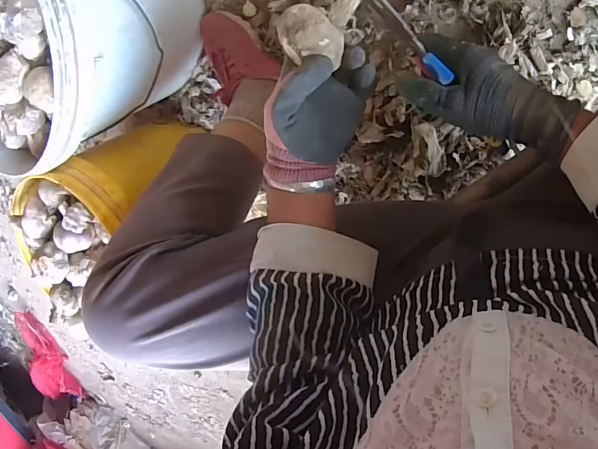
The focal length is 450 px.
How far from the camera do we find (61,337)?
1.43 m

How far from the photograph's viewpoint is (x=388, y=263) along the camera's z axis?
0.45 m

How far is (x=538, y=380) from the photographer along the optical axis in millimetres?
212

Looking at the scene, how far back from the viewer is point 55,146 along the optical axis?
0.47m

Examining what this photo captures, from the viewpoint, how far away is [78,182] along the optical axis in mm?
538

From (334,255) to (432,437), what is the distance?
0.21 metres

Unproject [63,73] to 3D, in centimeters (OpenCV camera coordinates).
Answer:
(-25.9, -15.5, 41.7)

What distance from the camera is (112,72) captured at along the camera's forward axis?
49.8 cm

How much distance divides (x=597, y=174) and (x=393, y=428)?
0.763ft

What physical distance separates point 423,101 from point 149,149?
1.538 feet

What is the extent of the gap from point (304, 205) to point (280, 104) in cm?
10.2

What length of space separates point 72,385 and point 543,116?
176.9cm

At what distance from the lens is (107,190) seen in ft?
1.80

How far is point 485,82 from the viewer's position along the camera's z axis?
322mm

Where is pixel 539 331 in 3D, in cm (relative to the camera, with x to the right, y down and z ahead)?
(15.3, 7.3, 25.5)

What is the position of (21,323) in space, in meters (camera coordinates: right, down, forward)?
(-1.073, 0.404, 1.455)

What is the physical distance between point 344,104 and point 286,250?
143 millimetres

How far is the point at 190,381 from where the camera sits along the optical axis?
4.101ft
